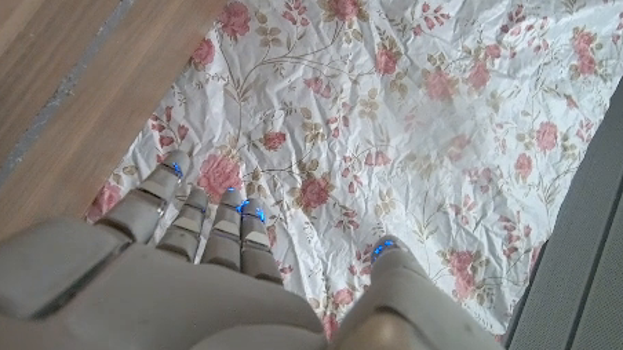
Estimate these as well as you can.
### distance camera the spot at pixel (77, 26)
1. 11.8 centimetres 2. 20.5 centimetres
2. 20.5 centimetres

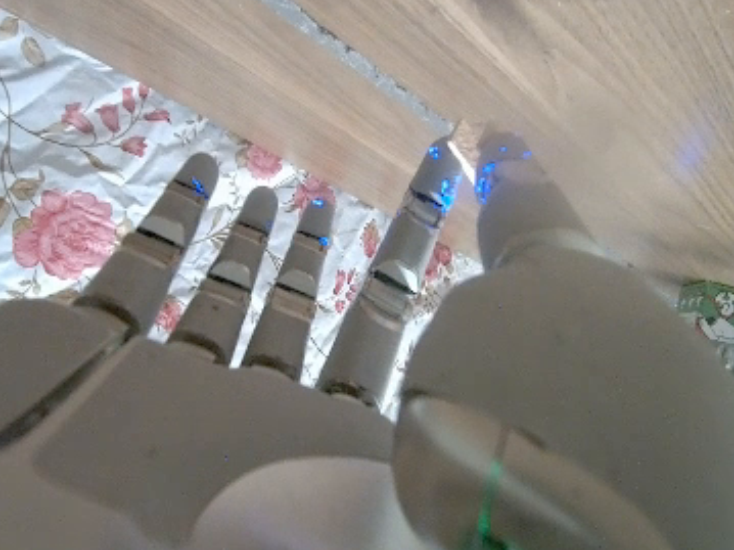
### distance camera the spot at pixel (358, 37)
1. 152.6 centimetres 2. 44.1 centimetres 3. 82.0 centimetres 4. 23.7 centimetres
4. 23.7 centimetres

